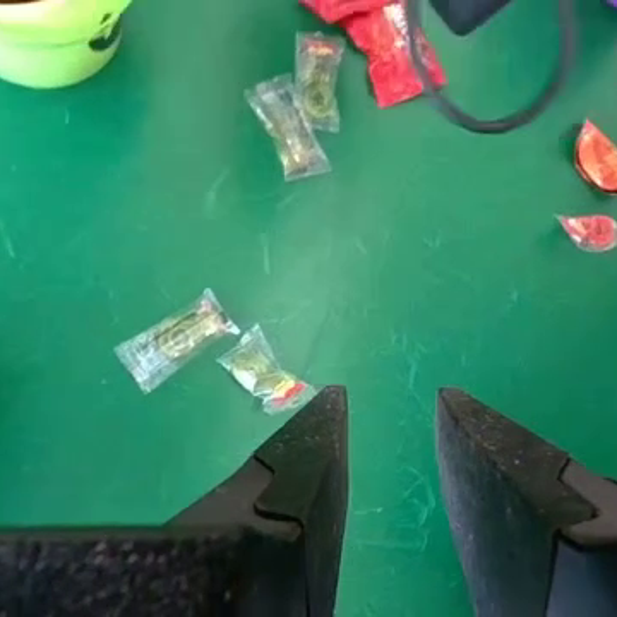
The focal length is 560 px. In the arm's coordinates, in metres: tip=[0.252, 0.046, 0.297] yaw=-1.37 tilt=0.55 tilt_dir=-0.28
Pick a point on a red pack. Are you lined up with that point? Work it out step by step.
Red pack: pixel (376, 28)
Going straight down, the gripper lands at: (246, 393)
Gap right in the picture ≈ 0.096 m
Gap up in the picture ≈ 0.293 m
Picture right, in the arm's axes = (cos(yaw), sin(yaw)) = (cos(-1.37), sin(-1.37)) = (0.199, -0.980)
Picture up, in the arm's axes = (-sin(yaw), cos(yaw)) = (0.980, 0.199)
Move = gap right · picture right + gap up · picture up = 0.096 · (0.199, -0.980) + 0.293 · (0.980, 0.199) = (0.306, -0.036) m
Goal = tip + move = (0.252, 0.046) + (0.306, -0.036) = (0.558, 0.010) m
Distance to move = √(0.306² + (-0.036)²) = 0.308 m
Lined up (within 0.02 m)? 0.308 ≥ 0.02, so no
